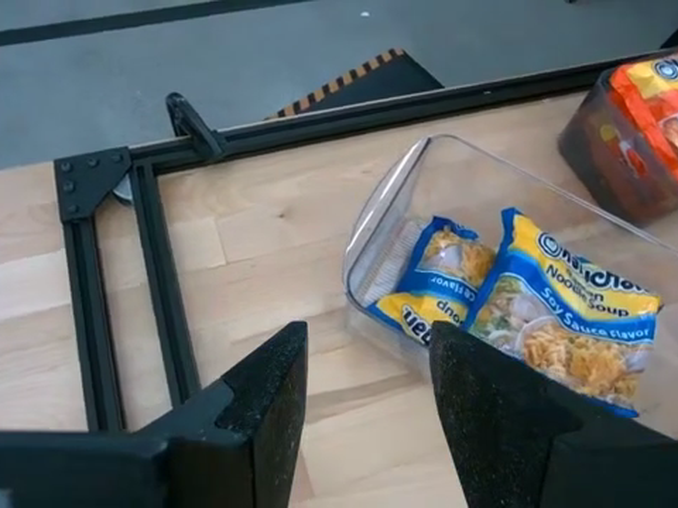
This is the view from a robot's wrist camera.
What depth does the camera see the point at (188, 48) at? Roughly is fine. Tell me briefly. Answer: The camera is 1.52 m from the point at (188, 48).
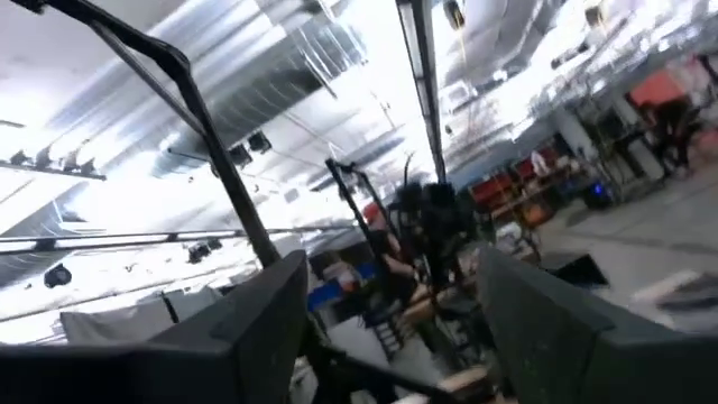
What depth does the camera see the point at (470, 116) at? Roughly is fine. Tell me briefly. Answer: The camera is 4.64 m from the point at (470, 116).
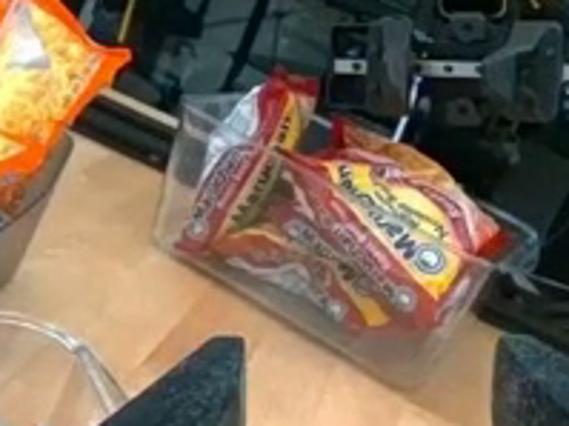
What depth does the camera see the point at (167, 55) at? Roughly is fine. Tell me briefly. Answer: The camera is 3.70 m from the point at (167, 55).
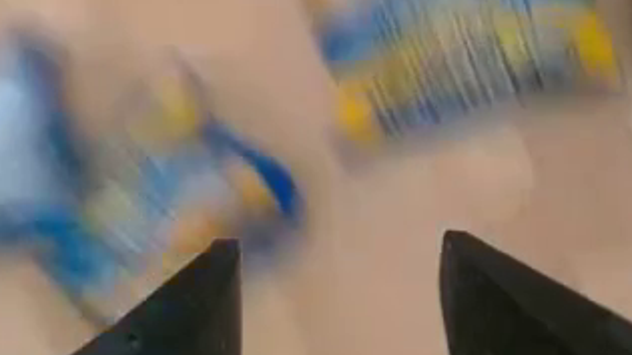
What depth does the camera see the point at (448, 203) at? Roughly is fine. Tell me briefly. Answer: The camera is 0.34 m from the point at (448, 203).
